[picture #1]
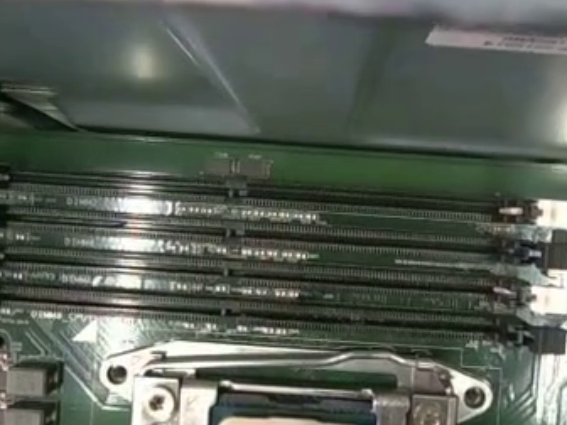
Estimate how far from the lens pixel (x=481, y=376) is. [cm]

17.5 centimetres

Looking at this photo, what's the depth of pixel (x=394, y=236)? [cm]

17.4 centimetres

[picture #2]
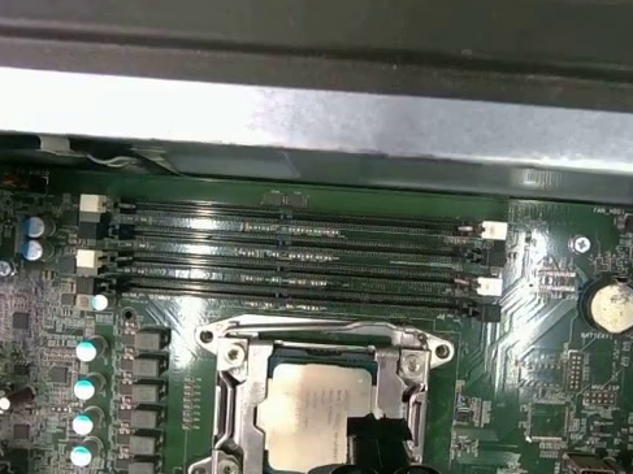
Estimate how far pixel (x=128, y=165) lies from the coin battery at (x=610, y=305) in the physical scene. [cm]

19.9 centimetres

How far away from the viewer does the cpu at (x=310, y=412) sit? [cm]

20.1 centimetres

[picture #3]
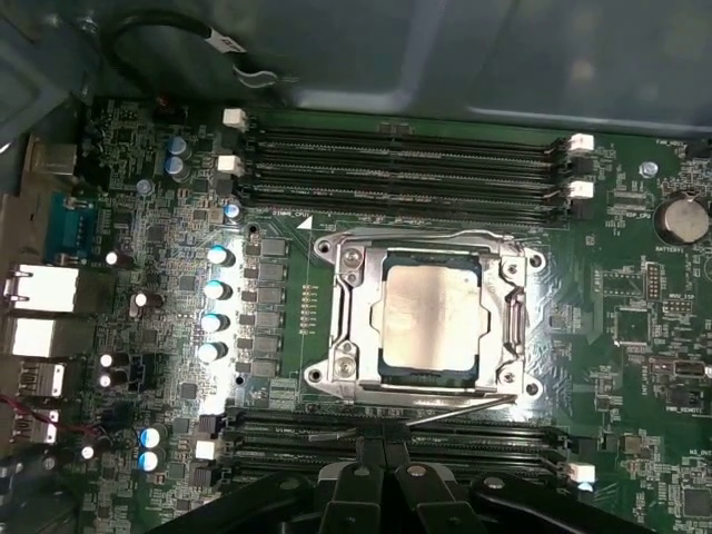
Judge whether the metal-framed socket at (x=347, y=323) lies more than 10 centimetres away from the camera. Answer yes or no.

yes

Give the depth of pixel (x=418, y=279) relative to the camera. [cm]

18.9 centimetres

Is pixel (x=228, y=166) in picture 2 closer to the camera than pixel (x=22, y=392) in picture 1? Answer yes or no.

no

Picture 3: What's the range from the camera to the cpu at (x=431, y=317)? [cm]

18.8 centimetres

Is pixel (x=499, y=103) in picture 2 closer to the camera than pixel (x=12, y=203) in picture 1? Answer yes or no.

yes

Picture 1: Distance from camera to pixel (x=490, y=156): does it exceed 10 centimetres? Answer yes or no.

yes

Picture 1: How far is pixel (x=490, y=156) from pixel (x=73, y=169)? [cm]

10.8 centimetres

